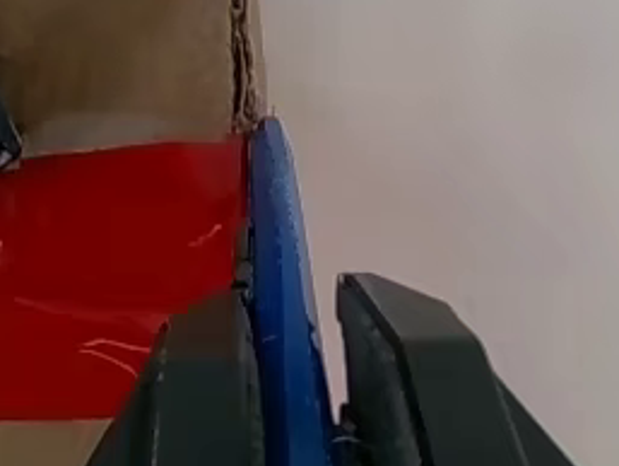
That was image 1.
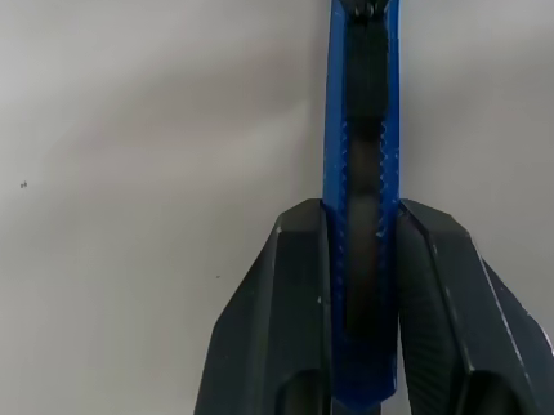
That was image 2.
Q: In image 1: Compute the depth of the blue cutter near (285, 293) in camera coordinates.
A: 9.1 centimetres
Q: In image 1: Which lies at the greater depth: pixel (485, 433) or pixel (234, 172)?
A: Pixel (234, 172)
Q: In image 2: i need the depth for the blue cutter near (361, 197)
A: 9.1 centimetres
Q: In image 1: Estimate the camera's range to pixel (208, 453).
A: 6.6 centimetres
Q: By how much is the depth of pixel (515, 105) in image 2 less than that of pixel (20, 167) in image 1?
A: 3.7 centimetres
